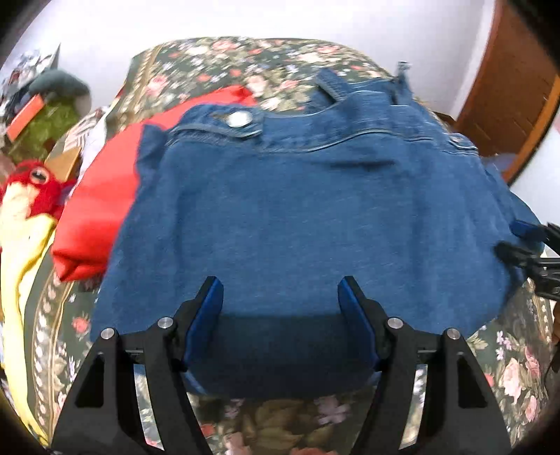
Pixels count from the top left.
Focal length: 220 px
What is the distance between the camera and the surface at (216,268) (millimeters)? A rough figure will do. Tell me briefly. Close to 124 millimetres.
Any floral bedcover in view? Yes
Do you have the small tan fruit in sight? No
